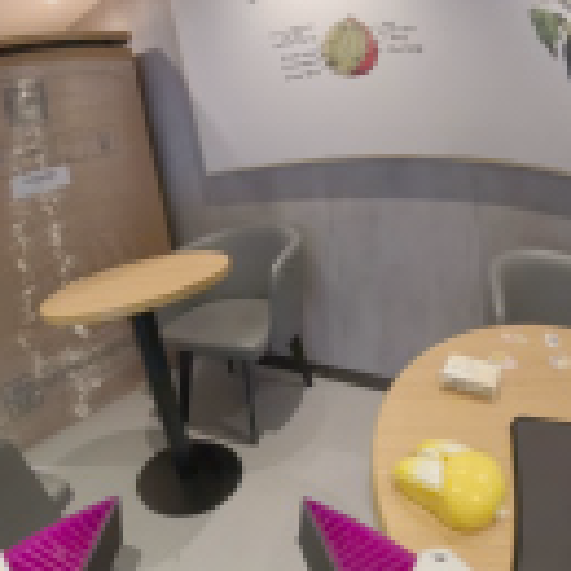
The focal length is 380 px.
How far is the round light-wood table at (x=441, y=428) from me, looking through this camera? Roughly is fine. -> About 0.3 metres
From the camera, how far is the single dark pedestal at (x=169, y=388)? Roughly is fine. -> About 1.1 metres
From the viewpoint of this shot, is the grey upholstered chair at (x=239, y=283) under 3.9 metres away? Answer yes or no. -> Yes
If you stretched a string from the grey upholstered chair at (x=239, y=283) straight to point (x=432, y=428), how long would it be? Roughly is fine. -> About 1.5 metres
farther from camera: point (x=182, y=507) than point (x=125, y=560)? Answer yes or no. -> Yes
How far back from the lens is point (x=331, y=76)? Roughly is fine. -> About 1.3 metres
Looking at this photo, what's the depth of point (x=41, y=357)? Roughly is fine. -> About 1.5 metres
